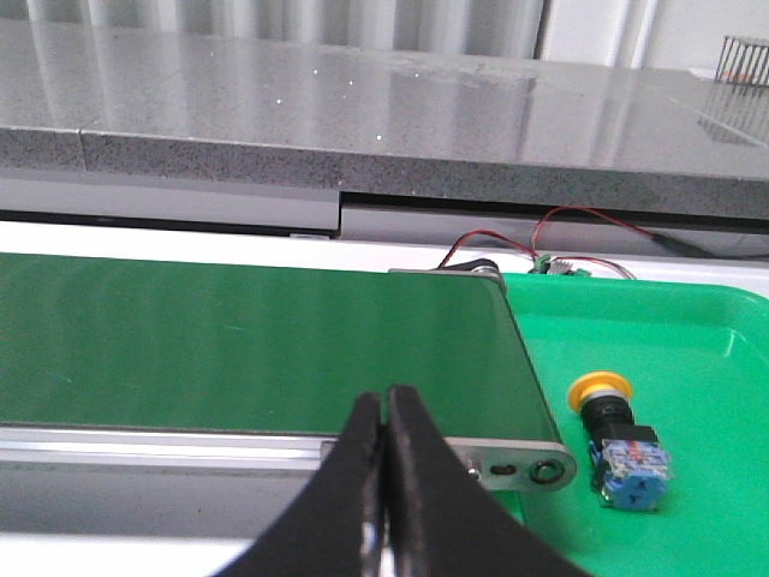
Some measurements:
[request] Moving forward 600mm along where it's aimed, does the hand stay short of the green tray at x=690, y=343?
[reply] nope
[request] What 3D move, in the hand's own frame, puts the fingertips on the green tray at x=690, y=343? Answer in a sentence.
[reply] The TCP reaches the green tray at x=690, y=343 after a tool-frame translation of 9.1in to the right, 5.3in down and 11.8in forward.
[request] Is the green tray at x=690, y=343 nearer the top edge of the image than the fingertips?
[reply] Yep.
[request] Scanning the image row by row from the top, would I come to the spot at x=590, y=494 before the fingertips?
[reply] Nope.
